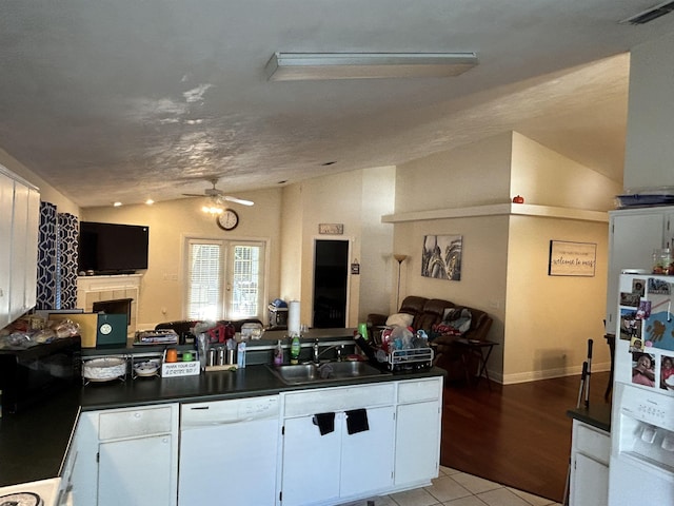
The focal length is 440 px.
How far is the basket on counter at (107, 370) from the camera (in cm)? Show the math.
Edges: (82, 371), (126, 369)
Physical size: about 26.6 cm
Size in the image = sqrt((126 - 82)^2 + (371 - 369)^2) = 44 px
Distance from the camera = focal length * physical size / size in the image = 440 * 26.6 / 44 = 266.0 cm
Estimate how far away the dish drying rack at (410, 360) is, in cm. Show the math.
Edges: (387, 361), (434, 357)
Physical size: about 33.5 cm
Size in the image = sqrt((434 - 387)^2 + (361 - 357)^2) = 47 px
Distance from the camera = focal length * physical size / size in the image = 440 * 33.5 / 47 = 313.6 cm
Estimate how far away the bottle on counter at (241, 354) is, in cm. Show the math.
Edges: (242, 341), (240, 368)
Physical size: about 18.6 cm
Size in the image = sqrt((242 - 240)^2 + (368 - 341)^2) = 27 px
Distance from the camera = focal length * physical size / size in the image = 440 * 18.6 / 27 = 303.1 cm
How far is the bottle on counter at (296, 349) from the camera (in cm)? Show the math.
Edges: (295, 335), (295, 364)
Physical size: about 20.7 cm
Size in the image = 364 - 335 = 29 px
Distance from the camera = focal length * physical size / size in the image = 440 * 20.7 / 29 = 314.1 cm
